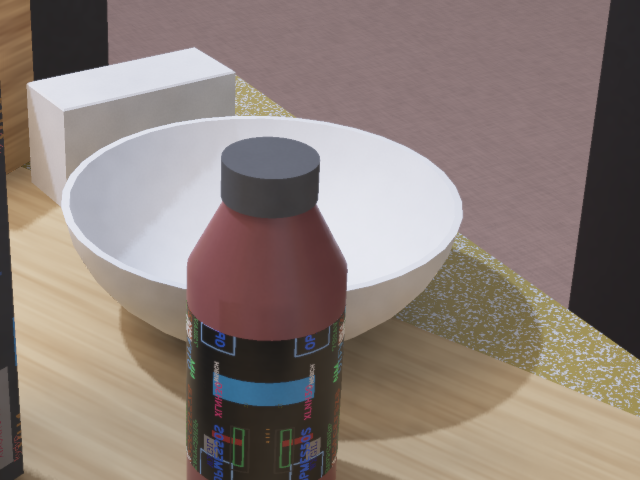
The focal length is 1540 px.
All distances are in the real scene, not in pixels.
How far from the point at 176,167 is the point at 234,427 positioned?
0.665 ft

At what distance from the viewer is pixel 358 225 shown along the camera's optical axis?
656mm

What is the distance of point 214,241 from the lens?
0.47 m

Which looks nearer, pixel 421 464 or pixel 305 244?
pixel 305 244

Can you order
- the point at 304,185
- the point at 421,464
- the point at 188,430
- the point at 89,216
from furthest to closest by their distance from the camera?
the point at 89,216, the point at 421,464, the point at 188,430, the point at 304,185

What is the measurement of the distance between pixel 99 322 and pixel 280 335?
16.2 cm

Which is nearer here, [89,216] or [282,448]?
[282,448]

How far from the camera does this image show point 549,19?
281.5 centimetres

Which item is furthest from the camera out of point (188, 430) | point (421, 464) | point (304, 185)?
point (421, 464)

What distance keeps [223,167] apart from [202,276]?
3.5 centimetres

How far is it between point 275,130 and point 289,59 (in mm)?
1934

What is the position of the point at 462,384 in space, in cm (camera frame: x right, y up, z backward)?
(5.4, -5.5, -58.2)

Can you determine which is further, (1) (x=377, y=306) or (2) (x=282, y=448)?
(1) (x=377, y=306)

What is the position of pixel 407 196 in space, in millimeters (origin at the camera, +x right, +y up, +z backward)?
(37, 18, -645)

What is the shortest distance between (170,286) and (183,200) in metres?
0.12

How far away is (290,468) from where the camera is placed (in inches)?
19.35

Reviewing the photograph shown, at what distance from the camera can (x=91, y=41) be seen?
3.307 feet

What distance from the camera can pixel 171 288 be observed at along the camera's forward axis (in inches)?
21.29

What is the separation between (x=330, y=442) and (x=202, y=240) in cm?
8.1

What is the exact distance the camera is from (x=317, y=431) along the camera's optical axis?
491 mm

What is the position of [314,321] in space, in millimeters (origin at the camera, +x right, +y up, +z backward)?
(-2, -25, -469)

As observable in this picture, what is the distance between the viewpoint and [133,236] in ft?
2.09

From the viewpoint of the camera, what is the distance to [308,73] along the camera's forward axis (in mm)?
2536
